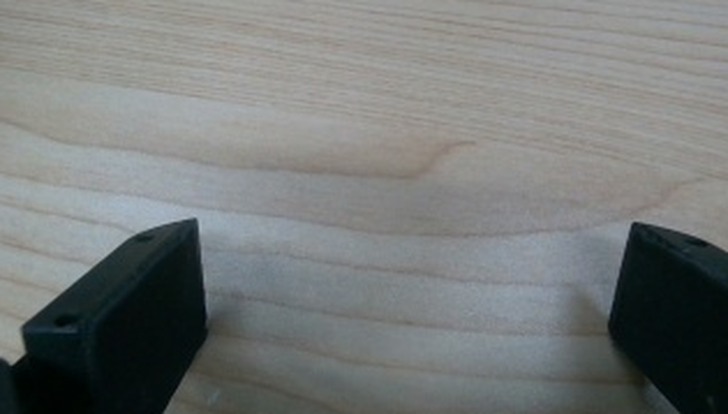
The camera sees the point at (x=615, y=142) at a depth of 12.2cm.
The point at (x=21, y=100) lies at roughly 12.8cm from the camera.
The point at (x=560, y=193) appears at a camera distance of 11.5cm.
